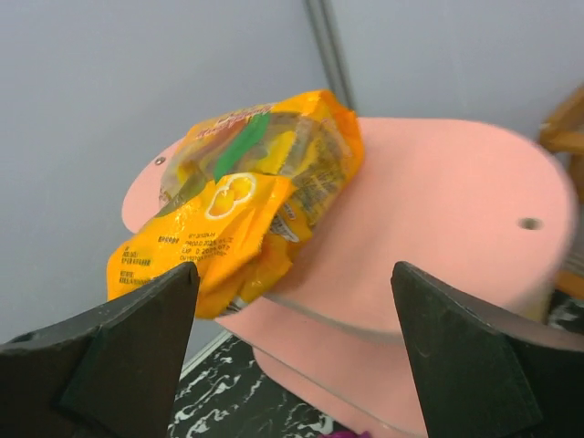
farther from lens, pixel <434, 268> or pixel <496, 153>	pixel <496, 153>
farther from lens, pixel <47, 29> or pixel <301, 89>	pixel <301, 89>
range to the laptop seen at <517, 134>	no laptop visible
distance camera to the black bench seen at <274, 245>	black bench not found
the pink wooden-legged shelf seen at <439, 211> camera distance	0.21 m
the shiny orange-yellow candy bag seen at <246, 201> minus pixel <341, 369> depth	-0.16 m
